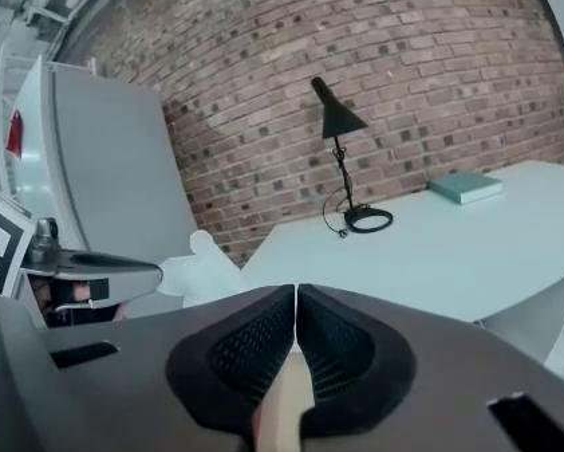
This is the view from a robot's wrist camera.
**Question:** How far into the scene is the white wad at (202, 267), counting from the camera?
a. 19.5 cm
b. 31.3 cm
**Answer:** a. 19.5 cm

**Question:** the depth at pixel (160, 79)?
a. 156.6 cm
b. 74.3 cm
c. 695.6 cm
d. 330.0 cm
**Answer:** b. 74.3 cm

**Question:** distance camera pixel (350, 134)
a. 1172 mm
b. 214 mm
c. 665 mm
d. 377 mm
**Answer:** c. 665 mm

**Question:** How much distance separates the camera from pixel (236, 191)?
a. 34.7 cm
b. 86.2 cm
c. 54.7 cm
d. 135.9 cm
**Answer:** b. 86.2 cm

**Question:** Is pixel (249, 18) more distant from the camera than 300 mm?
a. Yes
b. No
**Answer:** a. Yes

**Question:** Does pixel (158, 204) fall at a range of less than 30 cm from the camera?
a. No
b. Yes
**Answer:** a. No

